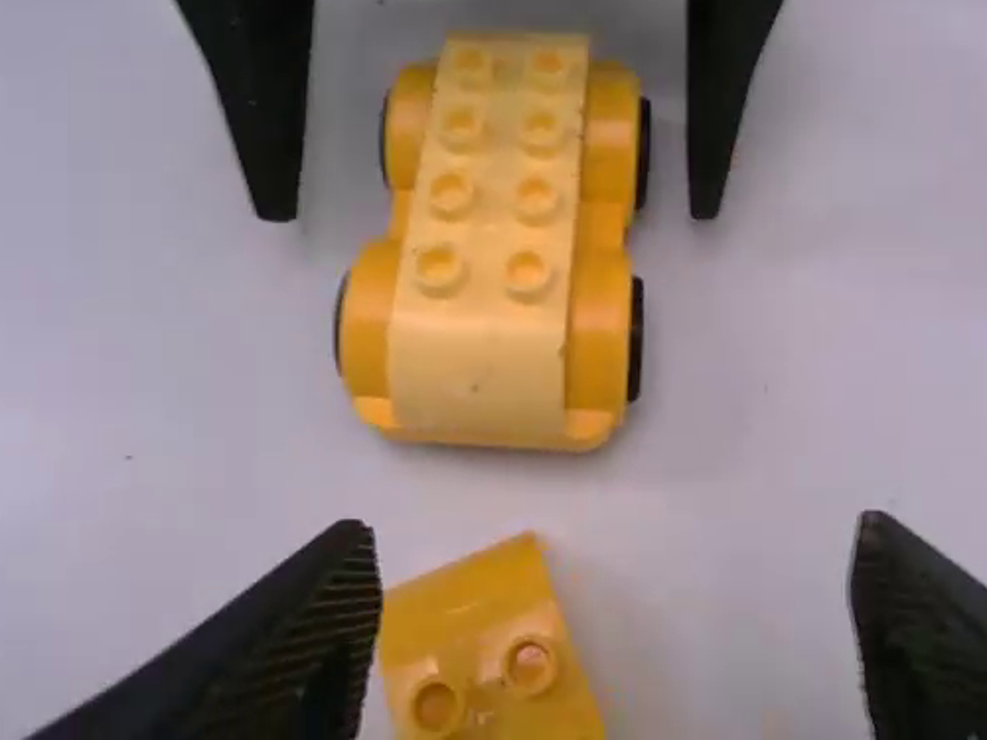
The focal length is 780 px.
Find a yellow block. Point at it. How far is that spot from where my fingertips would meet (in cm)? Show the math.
Where the fingertips would meet: pixel (612, 559), depth ≈ 9.5 cm
Yellow block: pixel (480, 648), depth ≈ 12.8 cm
Ahead = object depth - fingertip depth = 12.8 - 9.5 = 3.3 cm
Right of the fingertips ≈ -2.2 cm
Down from the fingertips ≈ 2.7 cm
Total distance = √(ahead² + right² + down²) = √(3.3² + (-2.2)² + 2.7²) = 4.8 cm
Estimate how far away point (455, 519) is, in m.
0.158
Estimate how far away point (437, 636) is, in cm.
12.9
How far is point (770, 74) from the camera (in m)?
0.213
